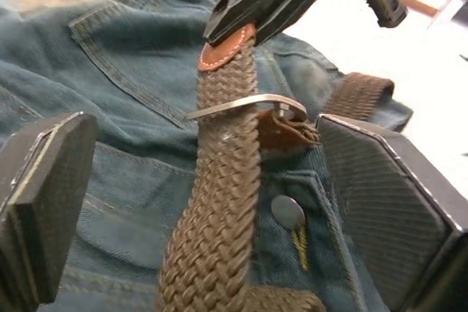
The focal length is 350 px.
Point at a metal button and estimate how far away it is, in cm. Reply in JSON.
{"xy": [288, 213], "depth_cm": 16.2}
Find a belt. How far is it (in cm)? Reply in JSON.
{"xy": [204, 285], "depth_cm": 9.9}
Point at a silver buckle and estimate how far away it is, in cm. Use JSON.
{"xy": [287, 108], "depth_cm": 14.2}
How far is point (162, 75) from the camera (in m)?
0.26
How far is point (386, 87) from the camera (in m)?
0.23
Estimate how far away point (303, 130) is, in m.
0.15
